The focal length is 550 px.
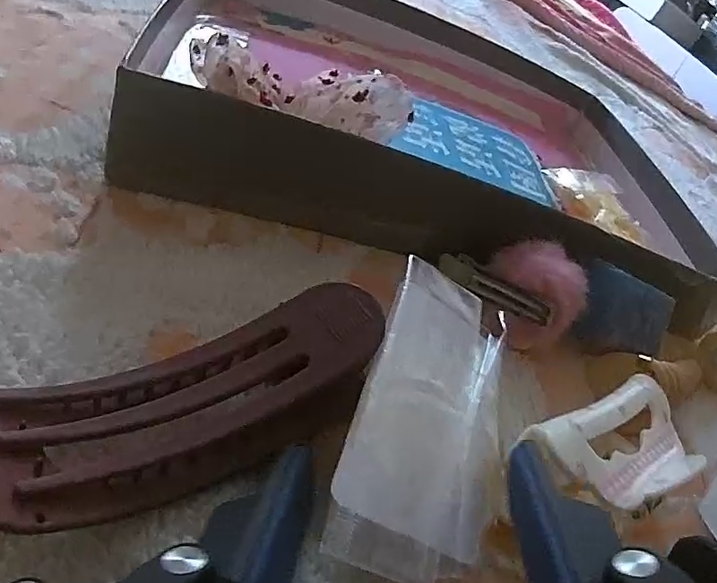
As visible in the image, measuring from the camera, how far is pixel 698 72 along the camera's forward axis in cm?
173.8

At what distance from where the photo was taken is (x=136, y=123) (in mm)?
152

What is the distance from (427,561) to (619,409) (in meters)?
0.074

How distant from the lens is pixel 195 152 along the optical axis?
161 mm

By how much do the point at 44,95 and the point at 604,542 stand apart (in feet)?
0.752

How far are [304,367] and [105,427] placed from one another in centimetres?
4.6

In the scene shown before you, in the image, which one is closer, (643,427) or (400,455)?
(400,455)

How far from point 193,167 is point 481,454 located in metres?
0.119

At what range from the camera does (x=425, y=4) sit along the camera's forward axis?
52.0cm

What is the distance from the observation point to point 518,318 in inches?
6.99

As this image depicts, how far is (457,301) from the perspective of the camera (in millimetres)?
152

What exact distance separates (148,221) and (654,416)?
16.7 centimetres

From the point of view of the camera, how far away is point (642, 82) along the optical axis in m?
0.893

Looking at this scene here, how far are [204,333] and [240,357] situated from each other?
0.020 metres

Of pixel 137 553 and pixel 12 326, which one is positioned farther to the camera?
pixel 12 326

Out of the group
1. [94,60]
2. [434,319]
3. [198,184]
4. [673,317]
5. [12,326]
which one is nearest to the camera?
[12,326]

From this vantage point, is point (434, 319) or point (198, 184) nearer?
point (434, 319)

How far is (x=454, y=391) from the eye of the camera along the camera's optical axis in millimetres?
129

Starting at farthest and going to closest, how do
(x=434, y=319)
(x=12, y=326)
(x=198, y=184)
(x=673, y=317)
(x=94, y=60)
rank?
(x=673, y=317) → (x=94, y=60) → (x=198, y=184) → (x=434, y=319) → (x=12, y=326)

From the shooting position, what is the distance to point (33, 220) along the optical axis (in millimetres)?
139

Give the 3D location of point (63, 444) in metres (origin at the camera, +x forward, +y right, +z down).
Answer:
(0.094, -0.058, 0.029)

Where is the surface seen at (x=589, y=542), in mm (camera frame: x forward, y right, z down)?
(82, 39, 43)

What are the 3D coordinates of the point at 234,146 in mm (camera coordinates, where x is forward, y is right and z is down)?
(161, -38, -44)
